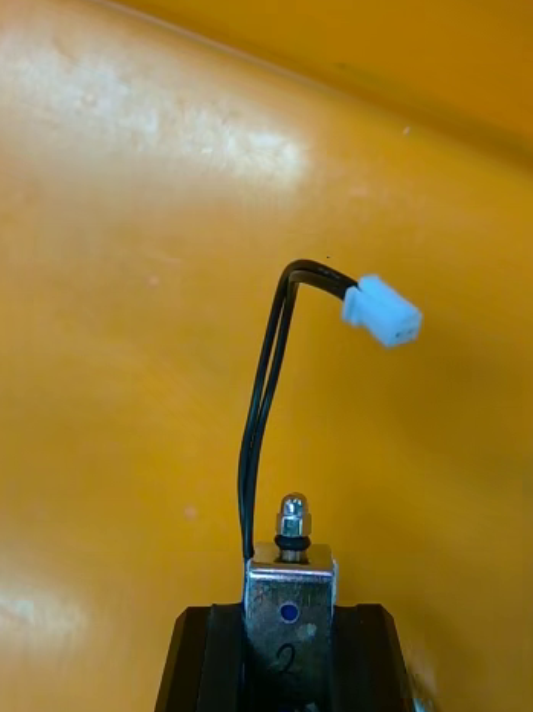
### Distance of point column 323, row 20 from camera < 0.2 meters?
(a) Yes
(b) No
(a) Yes

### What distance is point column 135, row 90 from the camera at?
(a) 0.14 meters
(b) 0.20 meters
(a) 0.14 meters

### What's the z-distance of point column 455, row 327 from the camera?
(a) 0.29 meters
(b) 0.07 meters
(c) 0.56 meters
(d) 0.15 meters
(d) 0.15 meters

